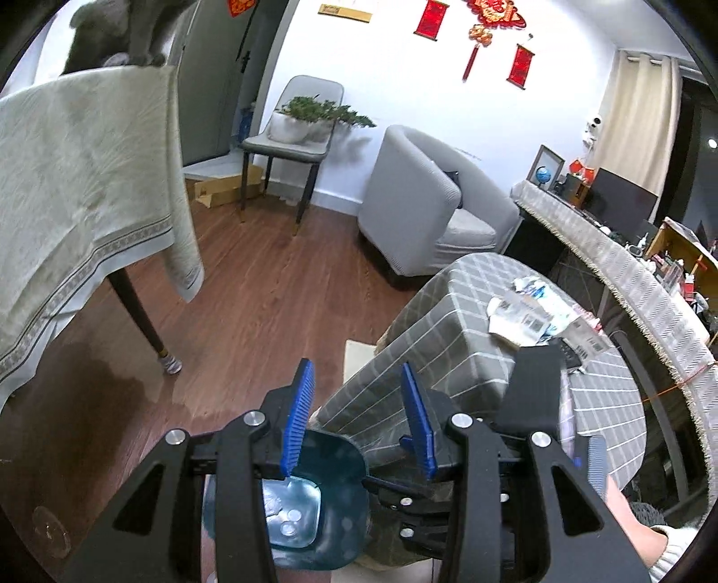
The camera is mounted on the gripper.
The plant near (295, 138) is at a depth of 119 centimetres.
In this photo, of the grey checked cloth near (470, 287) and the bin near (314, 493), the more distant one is the bin.
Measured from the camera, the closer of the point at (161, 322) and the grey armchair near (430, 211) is the point at (161, 322).
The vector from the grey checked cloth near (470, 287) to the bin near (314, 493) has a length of 56 centimetres.
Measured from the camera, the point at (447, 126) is 138 centimetres away.
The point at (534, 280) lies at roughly 38 centimetres from the camera.
